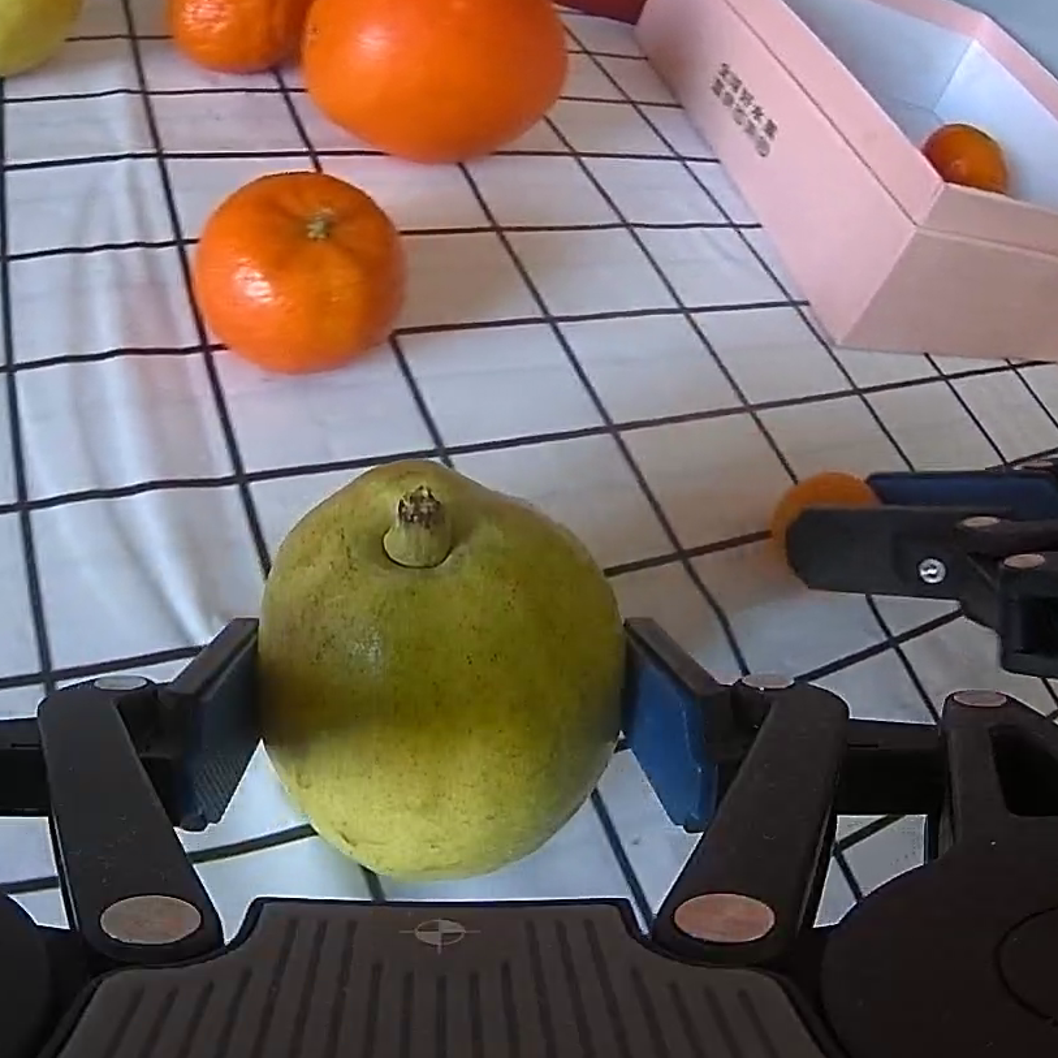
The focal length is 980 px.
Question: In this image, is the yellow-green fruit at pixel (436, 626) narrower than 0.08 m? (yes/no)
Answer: Yes.

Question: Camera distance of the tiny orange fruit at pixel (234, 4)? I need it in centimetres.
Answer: 28.7

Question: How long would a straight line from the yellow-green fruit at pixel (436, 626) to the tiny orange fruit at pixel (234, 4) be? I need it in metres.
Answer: 0.240

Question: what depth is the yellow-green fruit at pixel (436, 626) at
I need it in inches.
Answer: 4.5

